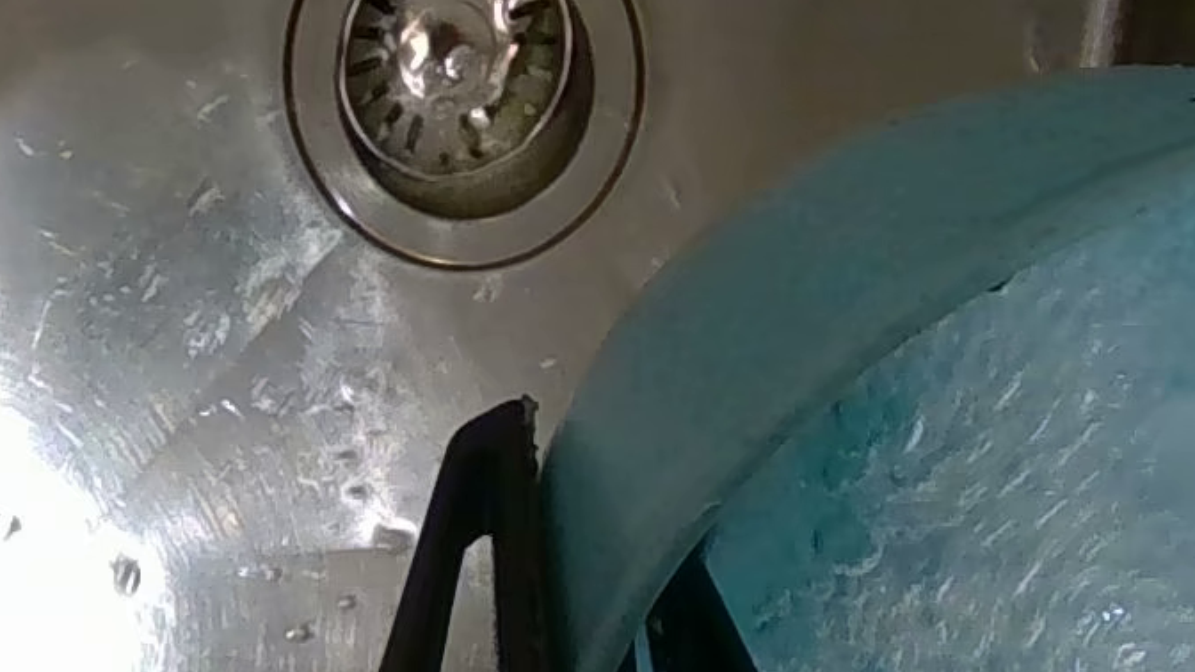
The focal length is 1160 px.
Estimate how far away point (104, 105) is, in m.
0.339
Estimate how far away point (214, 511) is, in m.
0.375
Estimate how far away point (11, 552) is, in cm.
36.1
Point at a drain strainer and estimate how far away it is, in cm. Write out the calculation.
Position in the image: (461, 66)
Endpoints: (289, 107), (636, 38)
Span in pixels = sqrt((636 - 289)**2 + (107 - 38)**2) = 354 px
Real span ~ 11.4 cm
Distance = focal length * real span / span in pixels = 1160 * 11.4 / 354 = 37.4 cm
